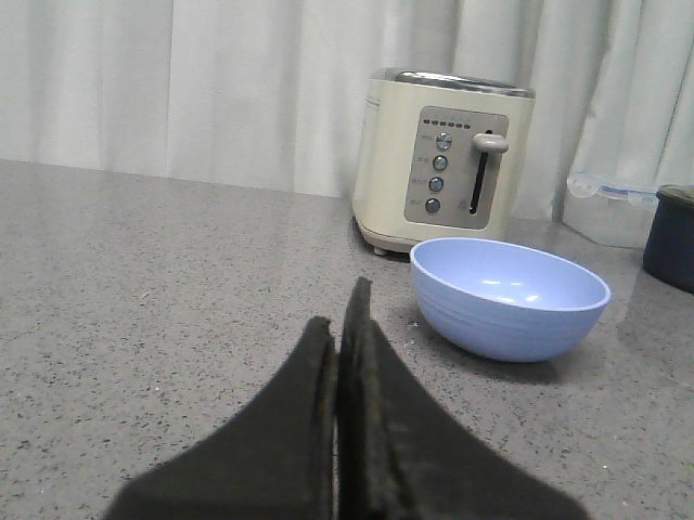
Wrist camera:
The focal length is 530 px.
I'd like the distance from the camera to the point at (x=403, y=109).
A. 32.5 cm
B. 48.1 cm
B. 48.1 cm
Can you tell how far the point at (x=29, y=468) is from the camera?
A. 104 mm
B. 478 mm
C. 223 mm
C. 223 mm
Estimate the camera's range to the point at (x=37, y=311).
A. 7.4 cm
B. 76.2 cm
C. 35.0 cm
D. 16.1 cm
C. 35.0 cm
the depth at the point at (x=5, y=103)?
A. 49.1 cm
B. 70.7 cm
B. 70.7 cm
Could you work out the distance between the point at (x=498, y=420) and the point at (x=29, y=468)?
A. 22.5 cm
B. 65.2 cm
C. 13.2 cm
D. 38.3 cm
A. 22.5 cm
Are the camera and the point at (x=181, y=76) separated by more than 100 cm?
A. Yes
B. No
B. No
